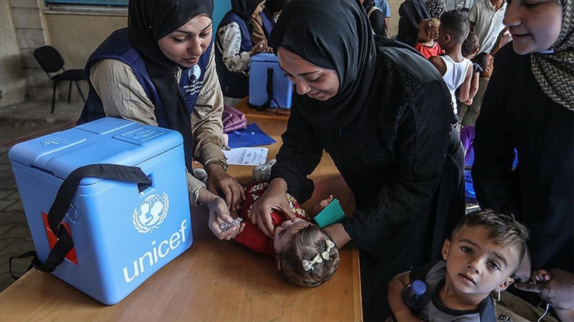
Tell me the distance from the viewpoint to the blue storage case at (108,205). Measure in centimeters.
125
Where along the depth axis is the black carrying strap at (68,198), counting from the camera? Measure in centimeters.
121
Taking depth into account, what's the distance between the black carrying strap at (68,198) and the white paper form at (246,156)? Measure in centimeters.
105
